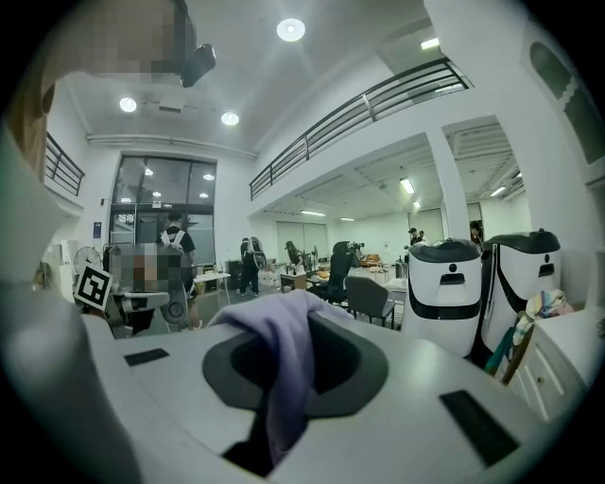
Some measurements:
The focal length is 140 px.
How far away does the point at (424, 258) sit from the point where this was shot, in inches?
That's 32.0 in.
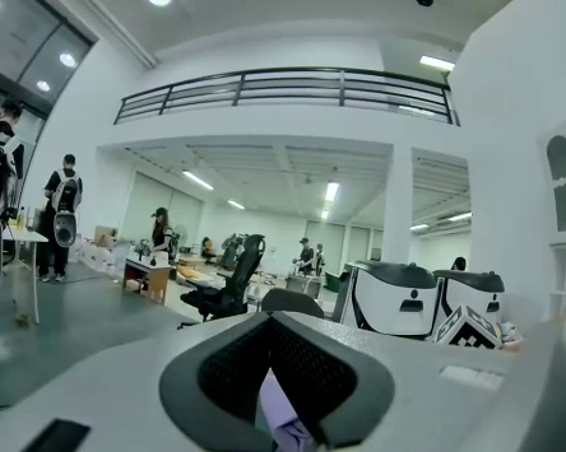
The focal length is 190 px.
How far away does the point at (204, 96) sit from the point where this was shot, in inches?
That's 116.0 in.
